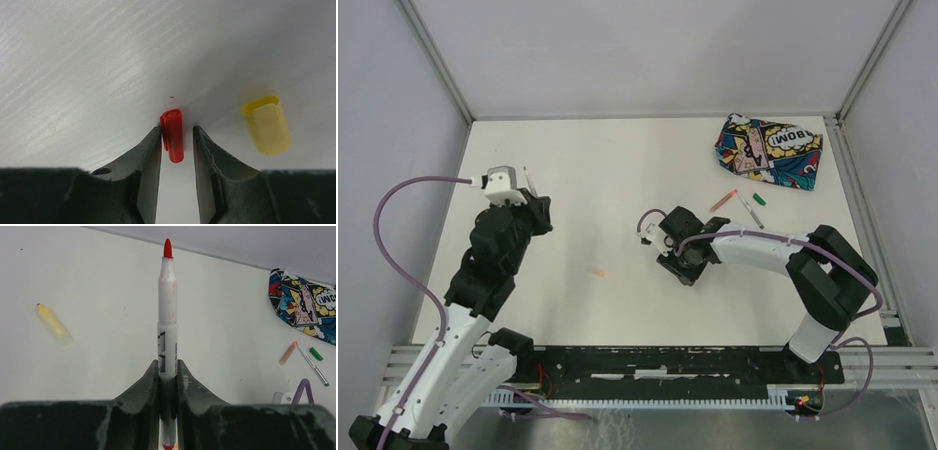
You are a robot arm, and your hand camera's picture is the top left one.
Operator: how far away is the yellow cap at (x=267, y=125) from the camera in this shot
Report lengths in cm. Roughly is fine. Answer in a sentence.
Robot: The distance between the lens and the yellow cap at (x=267, y=125) is 13 cm.
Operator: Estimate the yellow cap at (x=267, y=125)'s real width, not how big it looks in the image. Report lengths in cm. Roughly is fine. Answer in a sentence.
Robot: The span of the yellow cap at (x=267, y=125) from edge to edge is 2 cm.
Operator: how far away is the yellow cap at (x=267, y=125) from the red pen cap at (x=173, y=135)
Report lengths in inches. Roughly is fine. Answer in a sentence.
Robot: Between the red pen cap at (x=173, y=135) and the yellow cap at (x=267, y=125), the distance is 2 in.
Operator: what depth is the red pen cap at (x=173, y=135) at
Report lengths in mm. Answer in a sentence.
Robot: The red pen cap at (x=173, y=135) has a depth from the camera of 143 mm.
